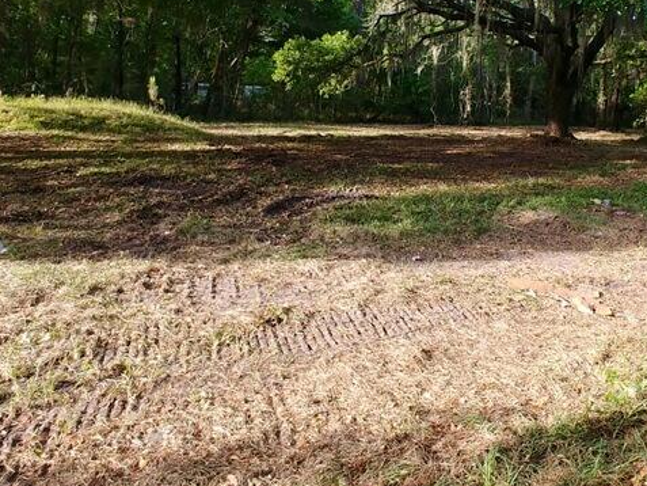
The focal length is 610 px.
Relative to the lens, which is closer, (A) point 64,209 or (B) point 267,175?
(A) point 64,209

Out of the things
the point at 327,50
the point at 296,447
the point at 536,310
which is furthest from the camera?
the point at 327,50

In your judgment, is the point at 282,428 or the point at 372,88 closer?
the point at 282,428

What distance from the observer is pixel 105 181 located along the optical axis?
7.15 metres

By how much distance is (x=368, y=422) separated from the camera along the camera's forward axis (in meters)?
2.27

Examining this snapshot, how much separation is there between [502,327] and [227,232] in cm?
263

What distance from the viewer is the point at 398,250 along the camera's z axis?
4.51 m

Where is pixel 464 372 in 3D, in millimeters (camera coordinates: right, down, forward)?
(609, 534, 2607)

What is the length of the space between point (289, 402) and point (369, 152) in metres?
8.92

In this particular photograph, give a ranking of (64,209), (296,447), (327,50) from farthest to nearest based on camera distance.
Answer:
1. (327,50)
2. (64,209)
3. (296,447)

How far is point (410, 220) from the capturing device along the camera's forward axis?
17.7ft

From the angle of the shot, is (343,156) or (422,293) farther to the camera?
(343,156)

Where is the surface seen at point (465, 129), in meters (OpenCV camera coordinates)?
(4.98, -3.97, 20.26)

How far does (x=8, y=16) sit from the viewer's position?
2460 cm

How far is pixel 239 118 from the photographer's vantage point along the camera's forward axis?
25835 millimetres

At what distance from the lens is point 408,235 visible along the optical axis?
4.94 m

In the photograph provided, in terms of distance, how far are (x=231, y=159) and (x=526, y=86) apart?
20196 mm

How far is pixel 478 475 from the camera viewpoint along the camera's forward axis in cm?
197

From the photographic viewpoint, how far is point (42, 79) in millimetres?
30949

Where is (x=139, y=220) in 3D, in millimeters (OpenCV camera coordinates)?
(-1519, -228, 5381)

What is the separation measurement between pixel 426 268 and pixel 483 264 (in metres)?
0.44

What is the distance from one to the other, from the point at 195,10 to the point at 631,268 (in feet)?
26.7

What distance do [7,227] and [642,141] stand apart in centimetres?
1498
